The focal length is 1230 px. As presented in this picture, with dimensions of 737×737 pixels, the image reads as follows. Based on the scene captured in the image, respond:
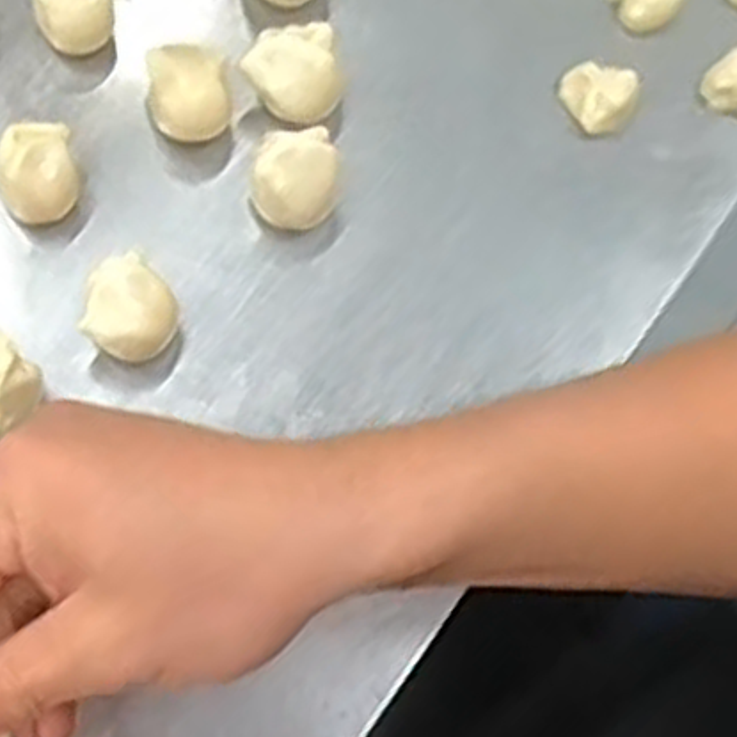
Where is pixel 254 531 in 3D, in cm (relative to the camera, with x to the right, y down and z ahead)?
(-2.8, 4.1, 30.4)

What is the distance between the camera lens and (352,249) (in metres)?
0.491

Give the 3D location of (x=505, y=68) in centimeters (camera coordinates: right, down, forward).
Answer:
(5.3, -11.9, 53.1)

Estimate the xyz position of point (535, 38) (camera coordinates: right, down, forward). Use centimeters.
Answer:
(6.6, -13.2, 53.6)

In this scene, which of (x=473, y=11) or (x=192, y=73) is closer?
(x=192, y=73)

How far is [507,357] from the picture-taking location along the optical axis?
0.481 metres

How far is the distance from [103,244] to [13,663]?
203mm

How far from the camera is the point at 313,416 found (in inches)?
18.26

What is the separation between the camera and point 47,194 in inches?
17.80

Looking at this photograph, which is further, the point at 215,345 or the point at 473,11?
the point at 473,11

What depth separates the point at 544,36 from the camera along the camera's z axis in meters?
0.537

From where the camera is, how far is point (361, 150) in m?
0.508

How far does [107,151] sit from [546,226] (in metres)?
0.173

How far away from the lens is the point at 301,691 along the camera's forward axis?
42.1 cm

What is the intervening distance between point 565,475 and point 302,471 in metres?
0.070

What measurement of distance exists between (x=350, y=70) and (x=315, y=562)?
26.7 centimetres

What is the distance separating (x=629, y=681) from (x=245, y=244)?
21.7 centimetres

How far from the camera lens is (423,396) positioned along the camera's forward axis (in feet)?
1.554

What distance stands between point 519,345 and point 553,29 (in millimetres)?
140

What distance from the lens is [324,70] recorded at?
18.81 inches
